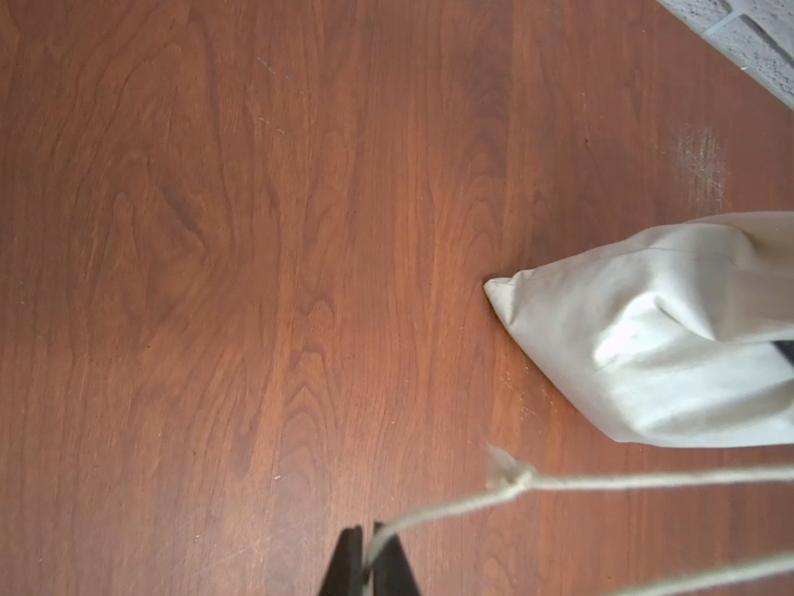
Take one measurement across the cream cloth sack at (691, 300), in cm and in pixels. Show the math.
Physical span ~ 12.6 cm
Endpoints: (688, 222), (698, 446)
Span in pixels = sqrt((698 - 688)**2 + (446 - 222)**2) = 224 px
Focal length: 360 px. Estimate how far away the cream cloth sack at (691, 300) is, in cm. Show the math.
Depth = focal length * physical span / span in pixels = 360 * 12.6 / 224 = 20.2 cm
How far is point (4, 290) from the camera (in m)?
0.182
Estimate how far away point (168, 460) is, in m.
0.205
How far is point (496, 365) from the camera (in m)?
0.301
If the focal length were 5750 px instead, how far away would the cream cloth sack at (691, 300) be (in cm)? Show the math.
Depth = focal length * physical span / span in pixels = 5750 * 12.6 / 224 = 323.4 cm
